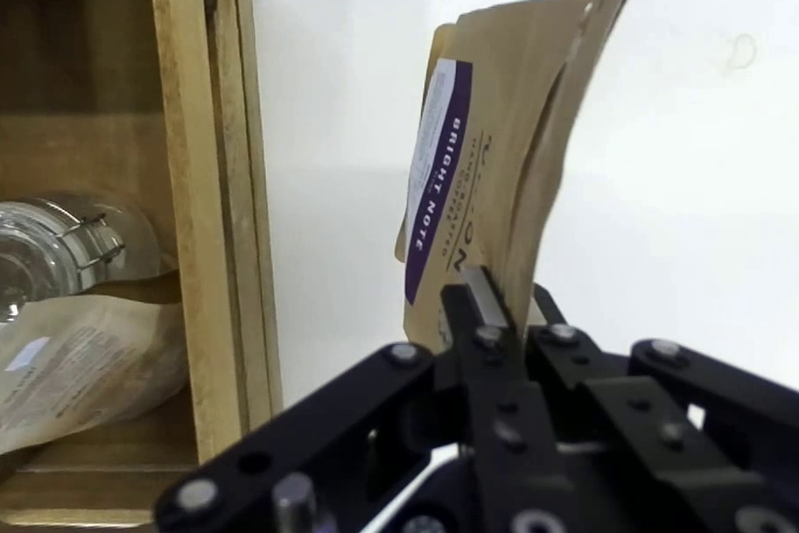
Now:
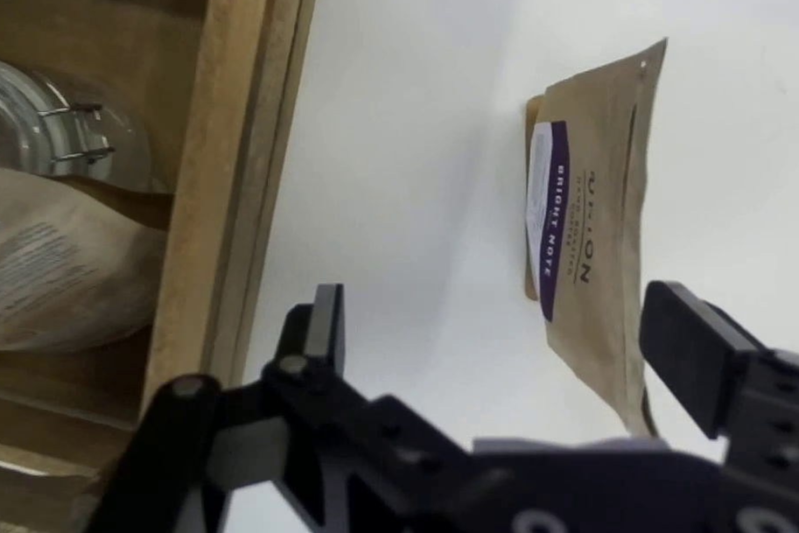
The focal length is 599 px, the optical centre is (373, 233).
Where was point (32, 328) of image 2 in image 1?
[97, 408]
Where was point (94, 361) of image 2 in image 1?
[156, 421]
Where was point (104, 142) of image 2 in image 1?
[115, 241]
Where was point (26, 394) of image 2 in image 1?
[106, 463]
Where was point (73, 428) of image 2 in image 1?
[152, 481]
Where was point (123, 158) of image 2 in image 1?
[133, 248]
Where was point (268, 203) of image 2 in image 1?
[264, 251]
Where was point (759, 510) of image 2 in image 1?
on the gripper
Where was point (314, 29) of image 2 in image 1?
[263, 94]
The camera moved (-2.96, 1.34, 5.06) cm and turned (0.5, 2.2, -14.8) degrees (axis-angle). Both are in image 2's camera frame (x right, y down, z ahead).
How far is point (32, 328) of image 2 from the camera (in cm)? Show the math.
Match in image 1: (97, 408)
Lens distortion: small
Corrected for the turn = (97, 408) rotated by (-0.5, -2.2, 14.8) degrees = (31, 336)
Parallax in y = 336 - 328 = 8 px, too small to triangulate
Depth ~ 30.5 cm
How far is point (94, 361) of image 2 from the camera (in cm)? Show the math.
Match in image 1: (156, 421)
Lens distortion: small
Corrected for the turn = (156, 421) rotated by (-0.5, -2.2, 14.8) degrees = (87, 364)
Parallax in x = 87 - 94 = -7 px, too small to triangulate
Depth ~ 40.0 cm
